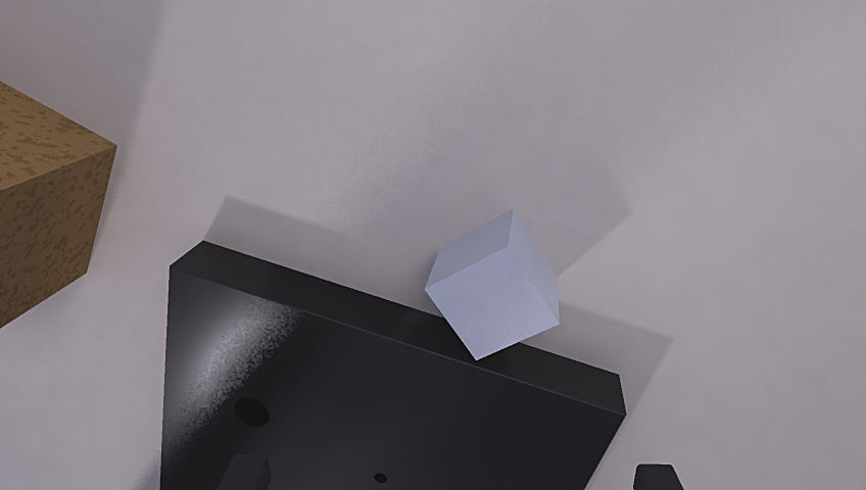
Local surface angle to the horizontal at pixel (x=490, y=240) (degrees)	90°
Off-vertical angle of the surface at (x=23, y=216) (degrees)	0°
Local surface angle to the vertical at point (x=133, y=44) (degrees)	90°
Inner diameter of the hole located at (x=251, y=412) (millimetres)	17 mm
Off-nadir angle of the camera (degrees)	27°
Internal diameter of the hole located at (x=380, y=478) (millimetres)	6 mm
